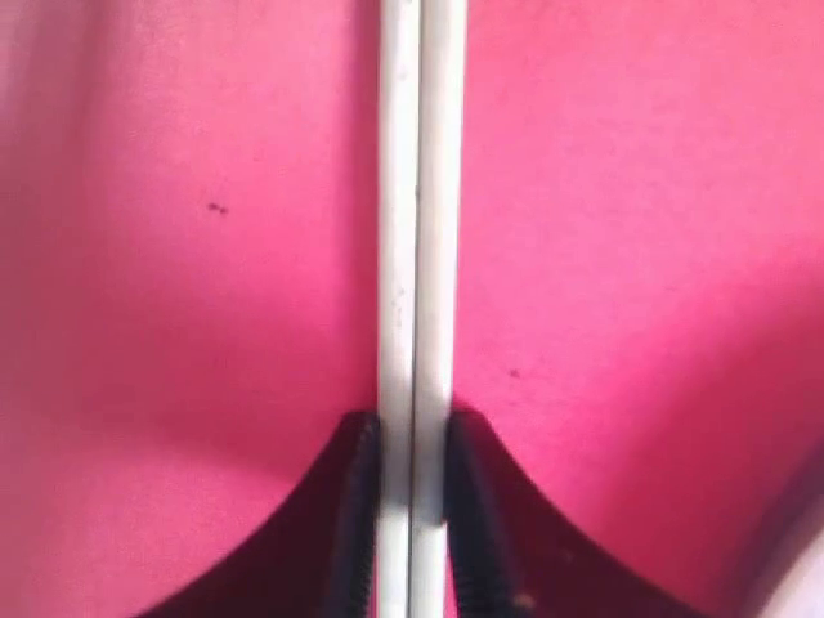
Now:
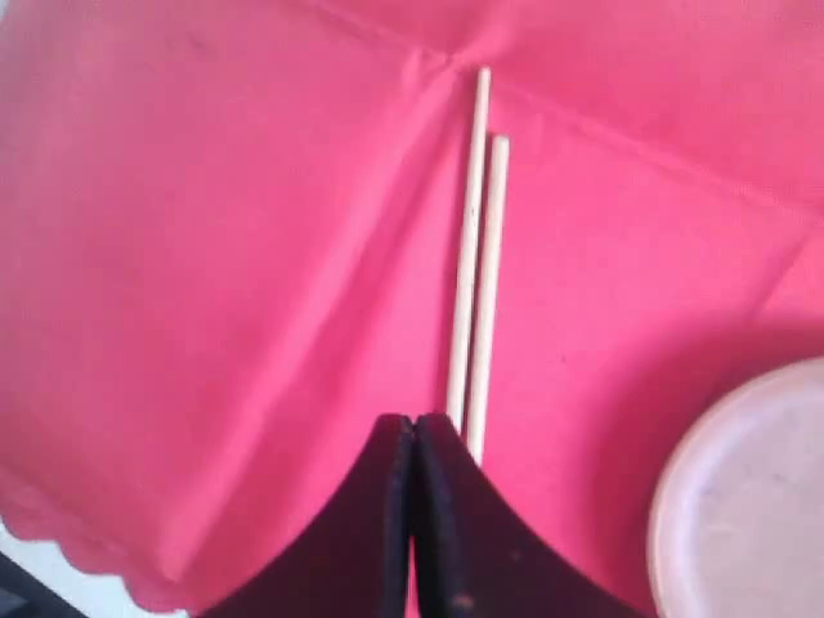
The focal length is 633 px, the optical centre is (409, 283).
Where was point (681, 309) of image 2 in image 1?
[794, 234]
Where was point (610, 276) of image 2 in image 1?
[623, 170]
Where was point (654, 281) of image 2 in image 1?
[731, 171]
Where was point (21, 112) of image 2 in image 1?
out of view
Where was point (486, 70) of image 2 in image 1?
out of view
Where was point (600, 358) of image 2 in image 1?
[604, 363]
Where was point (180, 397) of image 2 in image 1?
out of view
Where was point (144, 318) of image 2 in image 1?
out of view
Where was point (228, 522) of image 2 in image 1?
out of view
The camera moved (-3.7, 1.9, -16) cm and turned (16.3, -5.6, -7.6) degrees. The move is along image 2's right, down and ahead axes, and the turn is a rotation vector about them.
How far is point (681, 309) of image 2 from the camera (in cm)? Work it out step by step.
In image 1: (794, 234)
Lens distortion: small
With the camera's turn undone = (794, 234) rotated by (-16.3, 5.6, 7.6) degrees = (890, 481)
Shift in x = 890 − 681 = 209 px
Pixels from centre = 890 − 409 = 481 px
Depth = (focal length × move right − pixels from centre × move ahead) ÷ shift = (633 × (-3.7) − 481 × (-16)) ÷ 209 = (-2342.1 − (-7696)) ÷ 209 = 5353.9 ÷ 209 = 25.6 cm
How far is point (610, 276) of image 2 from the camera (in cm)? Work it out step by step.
In image 1: (623, 170)
Lens distortion: small
With the camera's turn undone = (623, 170) rotated by (-16.3, 5.6, 7.6) degrees = (695, 385)
Shift in y = 385 − 276 = 109 px
Pixels from centre = 385 − 283 = 102 px
Depth = (focal length × move down − pixels from centre × move ahead) ÷ shift = (633 × 1.9 − 102 × (-16)) ÷ 109 = (1202.7 − (-1632)) ÷ 109 = 2834.7 ÷ 109 = 26.0 cm
